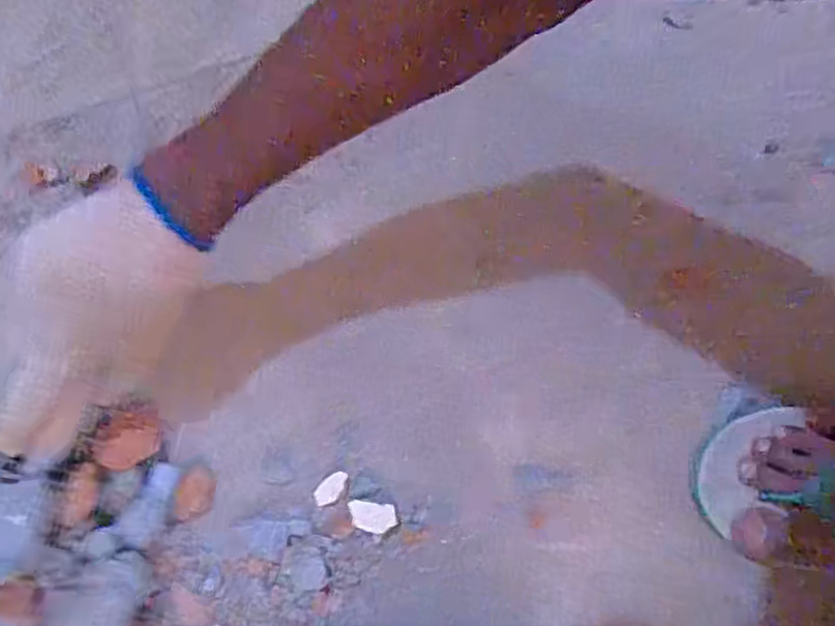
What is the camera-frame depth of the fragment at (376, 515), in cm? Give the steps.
Opposite edges: (349, 514), (399, 522)
True span across the line of sight ≈ 3.5 cm
Apparent span = √((399 - 349)² + (522 - 514)²) = 51 px
Focal length ≈ 720 px
Depth = focal length × true span / apparent span = 720 × 3.5 / 51 = 49.4 cm
